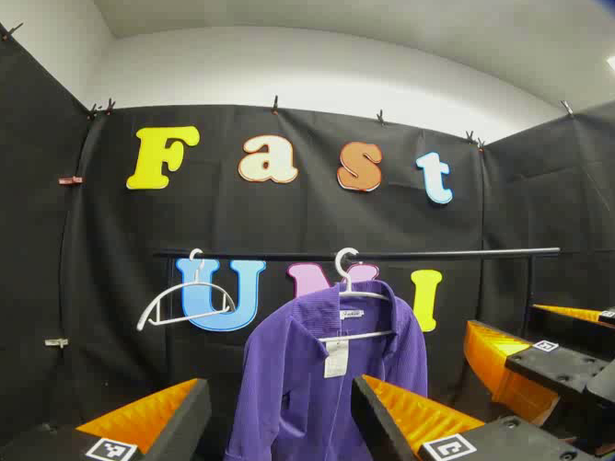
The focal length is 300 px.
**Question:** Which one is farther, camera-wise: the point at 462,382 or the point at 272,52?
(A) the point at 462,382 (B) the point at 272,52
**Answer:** B

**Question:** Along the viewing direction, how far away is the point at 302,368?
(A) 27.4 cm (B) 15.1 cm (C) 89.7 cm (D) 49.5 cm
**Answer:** D

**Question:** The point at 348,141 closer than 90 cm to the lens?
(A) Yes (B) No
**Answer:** B

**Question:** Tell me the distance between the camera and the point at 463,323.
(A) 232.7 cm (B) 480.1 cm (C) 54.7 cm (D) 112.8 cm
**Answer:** D

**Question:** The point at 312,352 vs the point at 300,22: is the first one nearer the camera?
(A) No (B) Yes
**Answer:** B

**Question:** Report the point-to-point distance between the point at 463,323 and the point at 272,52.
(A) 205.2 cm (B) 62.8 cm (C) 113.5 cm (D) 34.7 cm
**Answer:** A

